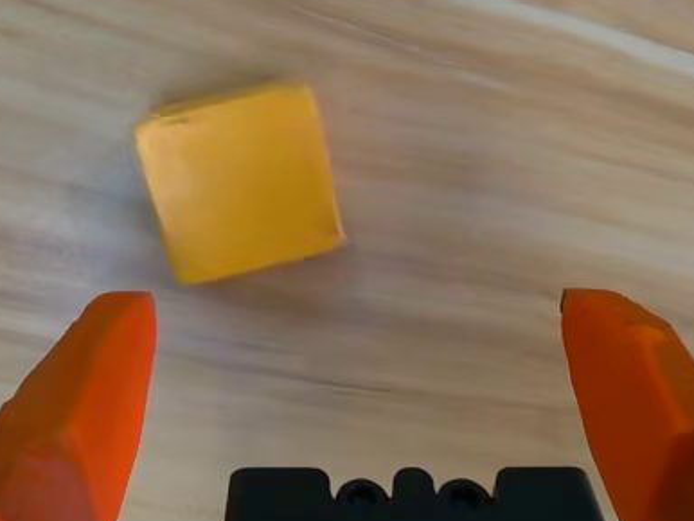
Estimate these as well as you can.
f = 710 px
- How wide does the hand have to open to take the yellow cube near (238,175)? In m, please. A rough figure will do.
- ~0.04 meters
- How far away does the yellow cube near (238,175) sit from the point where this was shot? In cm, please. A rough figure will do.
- ~16 centimeters
